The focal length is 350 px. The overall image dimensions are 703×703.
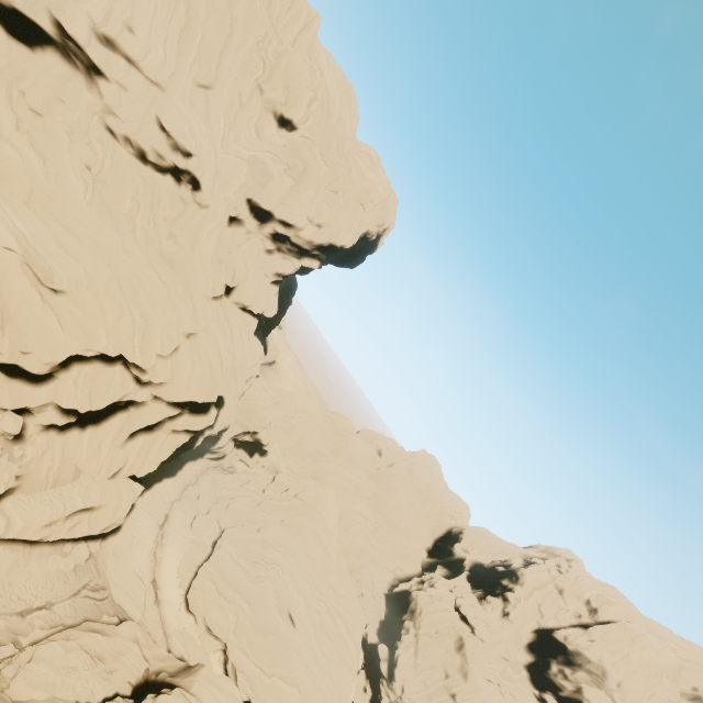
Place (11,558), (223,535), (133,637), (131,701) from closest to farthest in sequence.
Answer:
(131,701)
(11,558)
(133,637)
(223,535)

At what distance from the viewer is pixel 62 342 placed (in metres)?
21.5

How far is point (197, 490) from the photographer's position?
4806 cm

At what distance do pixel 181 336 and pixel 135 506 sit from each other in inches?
873

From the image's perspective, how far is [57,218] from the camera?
23.3m

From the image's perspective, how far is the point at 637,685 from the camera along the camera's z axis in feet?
151

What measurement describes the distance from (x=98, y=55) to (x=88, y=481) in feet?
98.8

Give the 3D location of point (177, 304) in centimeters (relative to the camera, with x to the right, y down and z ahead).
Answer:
(-1381, -370, 2789)

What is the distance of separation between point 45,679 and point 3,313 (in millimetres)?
19179

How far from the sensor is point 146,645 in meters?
26.0

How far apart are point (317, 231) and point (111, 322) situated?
65.5 feet

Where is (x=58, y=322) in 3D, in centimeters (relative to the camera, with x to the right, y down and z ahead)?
(-1793, -178, 2153)

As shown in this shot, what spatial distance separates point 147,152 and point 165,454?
2545 cm

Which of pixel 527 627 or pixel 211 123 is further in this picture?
pixel 527 627

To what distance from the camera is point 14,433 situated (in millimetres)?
21125

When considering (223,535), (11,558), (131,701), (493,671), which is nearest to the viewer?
(131,701)

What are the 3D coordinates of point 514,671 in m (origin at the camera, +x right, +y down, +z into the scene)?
(25.41, 49.87, 54.75)

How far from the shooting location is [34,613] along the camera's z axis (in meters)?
23.4

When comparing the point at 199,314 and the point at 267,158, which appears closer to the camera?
the point at 199,314

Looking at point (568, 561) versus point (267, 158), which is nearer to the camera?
point (267, 158)

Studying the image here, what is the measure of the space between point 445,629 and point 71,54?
253 ft

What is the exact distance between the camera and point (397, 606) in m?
62.6

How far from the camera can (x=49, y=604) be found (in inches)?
966
